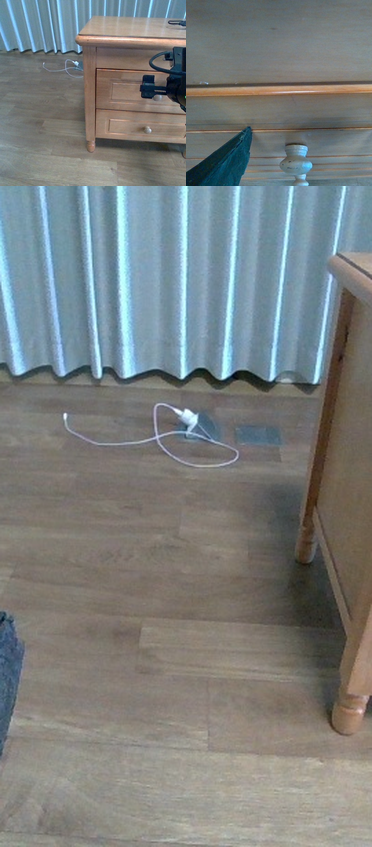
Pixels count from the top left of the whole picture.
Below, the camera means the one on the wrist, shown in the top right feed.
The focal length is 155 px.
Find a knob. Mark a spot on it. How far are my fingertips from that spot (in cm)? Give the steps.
Where the fingertips would meet: pixel (310, 129), depth: about 10.0 cm
Knob: pixel (295, 163), depth: about 11.1 cm
Ahead = object depth - fingertip depth = 11.1 - 10.0 = 1.1 cm
Right of the fingertips: about -1.0 cm
Down from the fingertips: about 2.7 cm
Total distance = sqrt(ahead^2 + right^2 + down^2) = sqrt(1.1^2 + (-1.0)^2 + 2.7^2) = 3.1 cm
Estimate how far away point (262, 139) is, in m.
0.110
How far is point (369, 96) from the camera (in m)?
0.072
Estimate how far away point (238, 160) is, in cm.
8.1
